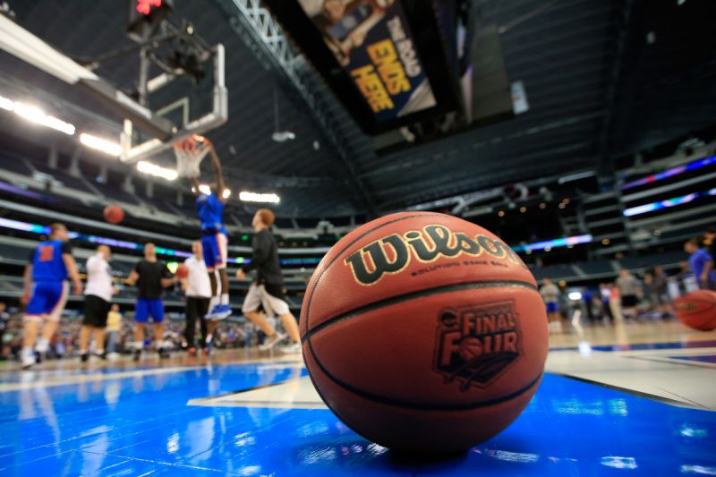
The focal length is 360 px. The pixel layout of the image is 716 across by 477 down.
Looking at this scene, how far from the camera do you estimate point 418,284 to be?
37.9 inches

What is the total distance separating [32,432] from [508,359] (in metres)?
1.83

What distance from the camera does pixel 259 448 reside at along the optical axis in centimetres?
108

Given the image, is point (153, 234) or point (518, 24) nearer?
point (518, 24)

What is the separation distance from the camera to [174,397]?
2.20 metres

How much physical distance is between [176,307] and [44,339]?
2170cm

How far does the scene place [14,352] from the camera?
13.0 metres

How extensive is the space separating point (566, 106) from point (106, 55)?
20151mm

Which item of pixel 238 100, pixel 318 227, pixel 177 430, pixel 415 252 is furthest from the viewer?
pixel 318 227

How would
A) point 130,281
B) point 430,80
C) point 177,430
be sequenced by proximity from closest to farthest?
point 177,430
point 130,281
point 430,80

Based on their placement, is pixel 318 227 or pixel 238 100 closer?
pixel 238 100

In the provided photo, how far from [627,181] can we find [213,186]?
31.5m

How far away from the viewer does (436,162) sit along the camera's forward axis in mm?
23797

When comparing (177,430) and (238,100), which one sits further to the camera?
(238,100)

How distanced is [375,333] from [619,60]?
765 inches

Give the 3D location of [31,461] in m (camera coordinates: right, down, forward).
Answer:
(-0.97, 0.66, 1.08)

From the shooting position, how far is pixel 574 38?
15227 mm

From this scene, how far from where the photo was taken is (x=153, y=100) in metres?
16.5

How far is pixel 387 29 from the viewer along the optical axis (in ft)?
23.1

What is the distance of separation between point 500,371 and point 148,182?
29.8 metres

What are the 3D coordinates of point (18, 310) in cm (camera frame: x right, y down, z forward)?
(-1756, 370, 1886)

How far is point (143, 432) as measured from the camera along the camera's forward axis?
1.37m

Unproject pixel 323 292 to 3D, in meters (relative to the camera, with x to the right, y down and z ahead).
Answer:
(-0.11, 0.17, 1.12)
